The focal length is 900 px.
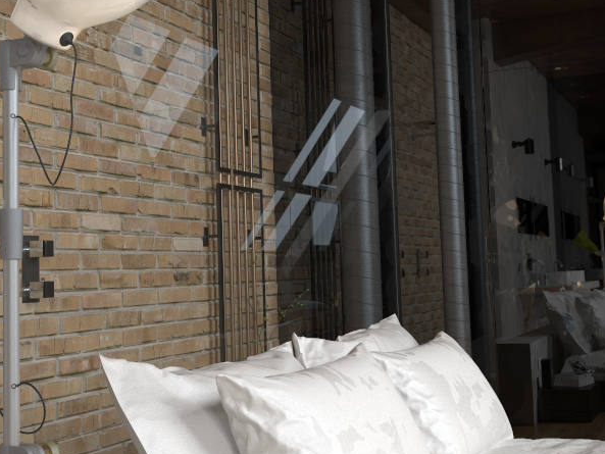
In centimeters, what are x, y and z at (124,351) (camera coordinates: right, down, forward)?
(-42, 29, 221)

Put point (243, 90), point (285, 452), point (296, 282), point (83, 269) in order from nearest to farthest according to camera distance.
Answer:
point (285, 452)
point (83, 269)
point (243, 90)
point (296, 282)

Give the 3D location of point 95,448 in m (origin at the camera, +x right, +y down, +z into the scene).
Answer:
(-0.46, 0.49, 2.10)

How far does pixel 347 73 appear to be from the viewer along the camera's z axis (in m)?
3.57

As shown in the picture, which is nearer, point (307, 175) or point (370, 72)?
point (307, 175)

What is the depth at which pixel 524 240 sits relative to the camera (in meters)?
4.61

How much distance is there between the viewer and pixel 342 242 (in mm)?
3432

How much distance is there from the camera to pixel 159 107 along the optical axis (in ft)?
7.83

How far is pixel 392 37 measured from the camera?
16.3 feet

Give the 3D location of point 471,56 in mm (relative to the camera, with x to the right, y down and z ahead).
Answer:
(906, -913, 4759)

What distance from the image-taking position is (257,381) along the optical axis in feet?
5.99

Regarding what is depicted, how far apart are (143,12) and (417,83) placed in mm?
2761

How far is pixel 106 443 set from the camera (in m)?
2.13

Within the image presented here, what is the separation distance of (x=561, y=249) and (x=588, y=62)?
97 centimetres

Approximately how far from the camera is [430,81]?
4860mm

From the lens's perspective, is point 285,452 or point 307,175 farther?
point 307,175

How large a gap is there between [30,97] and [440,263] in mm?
3164

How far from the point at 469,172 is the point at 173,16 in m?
2.61

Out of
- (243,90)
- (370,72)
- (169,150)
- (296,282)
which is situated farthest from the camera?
(370,72)

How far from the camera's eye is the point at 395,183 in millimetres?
4925

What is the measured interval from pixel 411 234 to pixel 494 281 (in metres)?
0.52

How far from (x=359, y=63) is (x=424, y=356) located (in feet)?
4.87
